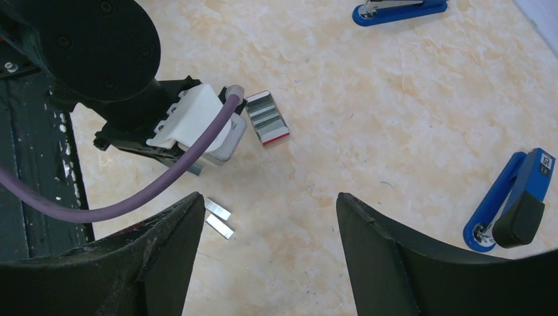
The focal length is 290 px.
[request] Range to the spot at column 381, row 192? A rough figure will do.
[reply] Its depth is about 36 centimetres.
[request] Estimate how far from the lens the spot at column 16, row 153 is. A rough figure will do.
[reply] That's 36 centimetres.
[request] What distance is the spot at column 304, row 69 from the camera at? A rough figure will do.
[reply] 41 centimetres or so.
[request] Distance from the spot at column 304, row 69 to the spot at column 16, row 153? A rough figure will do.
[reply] Estimated: 40 centimetres.
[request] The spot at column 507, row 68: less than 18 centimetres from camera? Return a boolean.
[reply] false
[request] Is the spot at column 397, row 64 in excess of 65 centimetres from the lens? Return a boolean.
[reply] false
